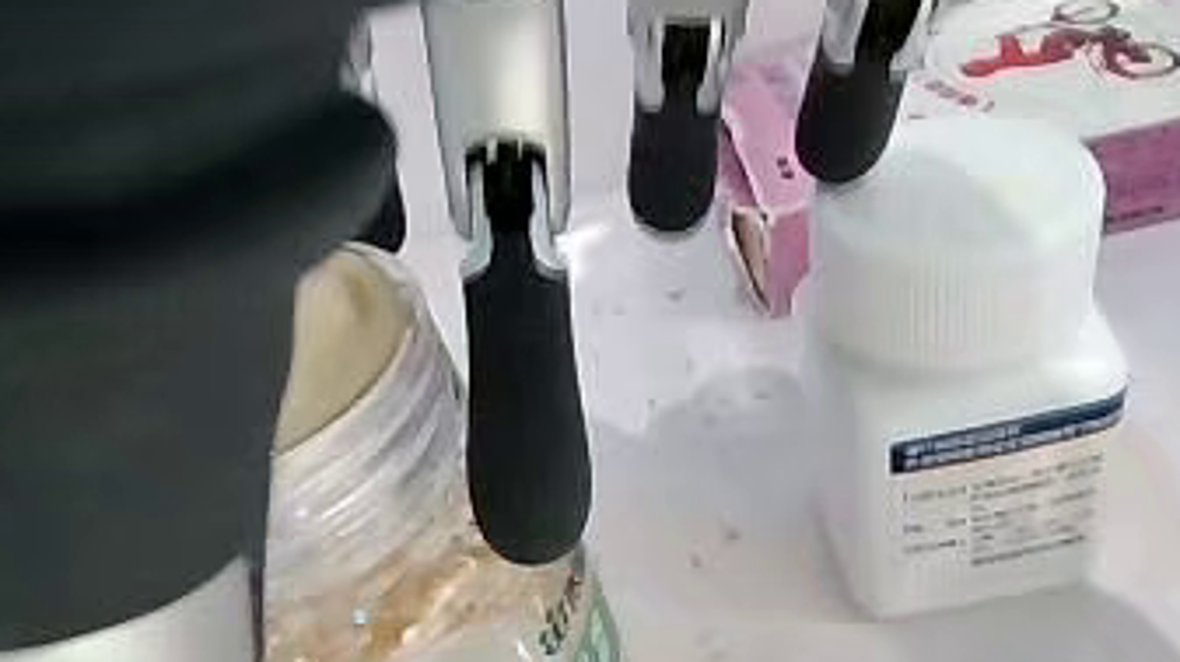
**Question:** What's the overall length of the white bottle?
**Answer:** approximately 7.2 cm

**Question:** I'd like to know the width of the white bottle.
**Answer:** approximately 4.0 cm

